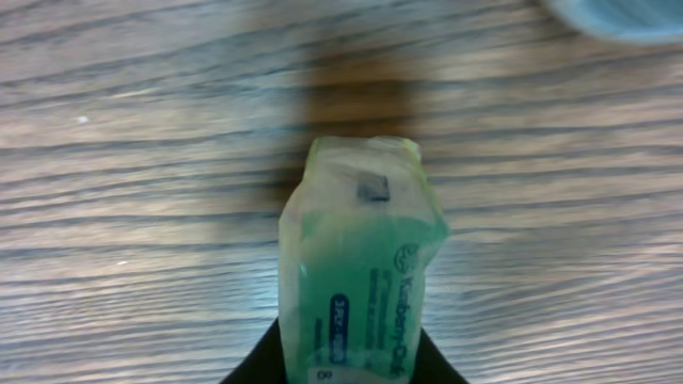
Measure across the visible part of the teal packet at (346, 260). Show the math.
True size ≈ 2.8 cm
Edges: (280, 260), (430, 260)
Size in pixels = 430 - 280 = 150 px
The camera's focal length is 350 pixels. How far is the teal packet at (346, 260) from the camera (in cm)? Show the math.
Depth = focal length · true size / size in pixels = 350 · 2.8 / 150 = 6.5 cm
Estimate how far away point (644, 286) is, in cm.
11.1
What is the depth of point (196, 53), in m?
0.084
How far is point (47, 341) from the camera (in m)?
0.116
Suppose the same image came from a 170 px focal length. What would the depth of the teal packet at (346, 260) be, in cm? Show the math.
Depth = focal length · true size / size in pixels = 170 · 2.8 / 150 = 3.2 cm
